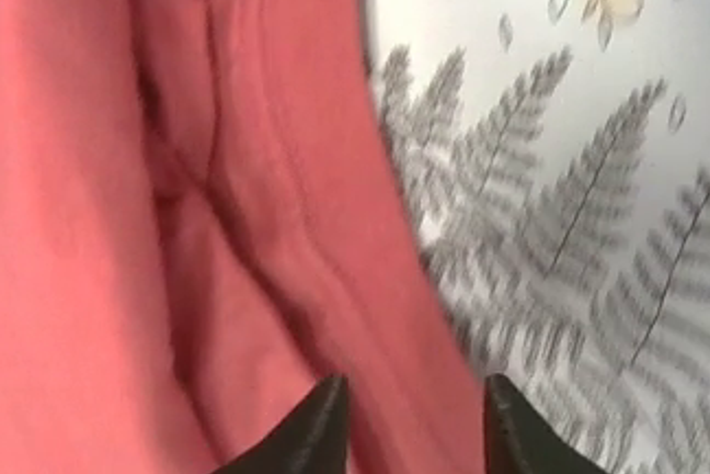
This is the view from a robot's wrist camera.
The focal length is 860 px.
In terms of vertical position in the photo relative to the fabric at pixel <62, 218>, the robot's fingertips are further down.
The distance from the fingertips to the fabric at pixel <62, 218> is 0.072 m.
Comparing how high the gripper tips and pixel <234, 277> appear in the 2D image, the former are lower.
